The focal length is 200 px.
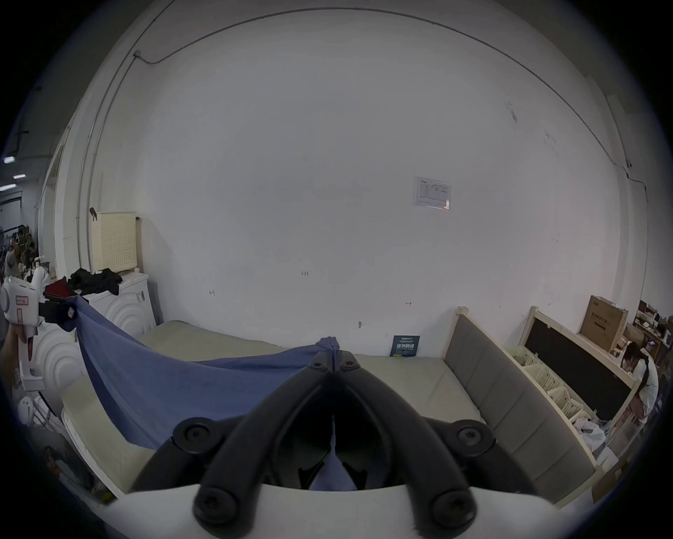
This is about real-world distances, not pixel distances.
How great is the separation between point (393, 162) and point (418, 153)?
0.167 meters

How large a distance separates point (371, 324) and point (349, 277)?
0.318 metres

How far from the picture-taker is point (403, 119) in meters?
0.880

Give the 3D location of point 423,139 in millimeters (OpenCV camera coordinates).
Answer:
(493, -735, 902)

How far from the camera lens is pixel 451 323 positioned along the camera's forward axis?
111.5 cm

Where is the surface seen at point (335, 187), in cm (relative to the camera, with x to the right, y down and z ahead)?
(-0.4, -43.2, 99.2)

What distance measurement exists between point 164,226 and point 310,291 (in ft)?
3.942

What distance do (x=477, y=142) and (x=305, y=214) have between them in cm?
116.6

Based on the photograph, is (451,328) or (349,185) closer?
(349,185)

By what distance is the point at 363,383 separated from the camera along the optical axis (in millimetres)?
76

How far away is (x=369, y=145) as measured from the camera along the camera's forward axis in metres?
0.931

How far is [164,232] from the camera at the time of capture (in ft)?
3.580

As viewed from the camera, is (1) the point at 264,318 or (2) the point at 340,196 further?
(1) the point at 264,318

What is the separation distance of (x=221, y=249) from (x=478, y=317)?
1.734 metres

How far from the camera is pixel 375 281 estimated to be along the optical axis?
3.570 ft

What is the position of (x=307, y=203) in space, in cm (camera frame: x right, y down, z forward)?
(-15.7, -35.7, 101.6)

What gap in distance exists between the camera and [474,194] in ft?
3.109

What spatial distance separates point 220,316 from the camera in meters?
1.192

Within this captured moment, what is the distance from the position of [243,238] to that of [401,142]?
105.0 centimetres

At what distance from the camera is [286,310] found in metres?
1.151

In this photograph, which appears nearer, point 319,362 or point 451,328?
point 319,362
